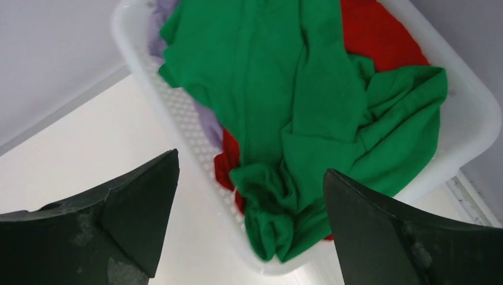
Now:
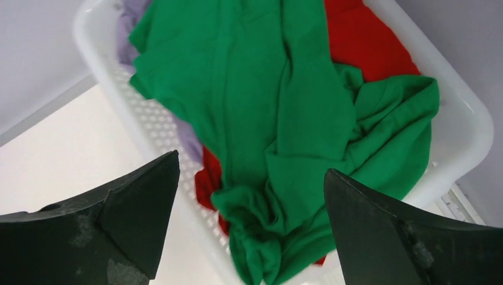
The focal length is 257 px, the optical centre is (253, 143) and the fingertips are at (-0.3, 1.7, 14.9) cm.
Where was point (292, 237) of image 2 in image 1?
[304, 215]
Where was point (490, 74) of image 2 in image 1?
[499, 66]
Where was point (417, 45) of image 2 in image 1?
[427, 39]
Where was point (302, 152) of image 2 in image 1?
[316, 133]
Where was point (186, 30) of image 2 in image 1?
[212, 23]
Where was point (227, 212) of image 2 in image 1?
[244, 188]
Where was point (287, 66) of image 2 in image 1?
[304, 52]
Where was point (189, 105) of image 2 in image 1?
[212, 90]
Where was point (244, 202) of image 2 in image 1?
[261, 178]
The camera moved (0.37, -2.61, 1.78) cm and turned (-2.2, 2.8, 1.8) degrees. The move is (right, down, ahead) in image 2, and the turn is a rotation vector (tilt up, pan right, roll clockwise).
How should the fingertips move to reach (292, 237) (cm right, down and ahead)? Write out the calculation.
In image 1: (304, 215)
Lens distortion: small
Corrected for the turn = (304, 215) rotated by (2.2, -2.8, -1.8) degrees = (293, 202)
Parallax in y = 202 - 237 = -35 px
Pixels from centre = 202 - 143 = 59 px
Depth = (focal length · move down - pixels from centre · move ahead) / parallax = (257 · (-2.61) - 59 · 1.78) / (-35) = (-670.77 - 105.02) / (-35) = -775.79 / (-35) = 22.2 cm
Right of the camera = (x - centre x) · depth / focal length = (292 - 253) · 22.2 / 257 = 3.4 cm
Down from the camera = (y - centre y) · depth / focal length = (237 - 143) · 22.2 / 257 = 8.1 cm
From the fingertips = (right, down, depth) - fingertips = (3.4, 8.1, 22.2) - (-0.3, 1.7, 14.9) = (3.7, 6.4, 7.3) cm
Between the fingers? no
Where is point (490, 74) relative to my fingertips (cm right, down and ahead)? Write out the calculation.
In image 1: (499, 66)
Lens distortion: small
Corrected for the turn = (499, 66) rotated by (2.2, -2.8, -1.8) degrees = (476, 51)
Parallax in y = 51 - 74 = -23 px
Pixels from centre = 51 - 143 = -92 px
Depth = (focal length · move down - pixels from centre · move ahead) / parallax = (257 · (-2.61) - (-92) · 1.78) / (-23) = (-670.77 - (-163.76)) / (-23) = -507.01 / (-23) = 22.0 cm
Right of the camera ≈ 20.6 cm
Down from the camera ≈ -6.0 cm
From the fingertips = (right, down, depth) - fingertips = (20.6, -6.0, 22.0) - (-0.3, 1.7, 14.9) = (20.9, -7.7, 7.1) cm
Between the fingers? no
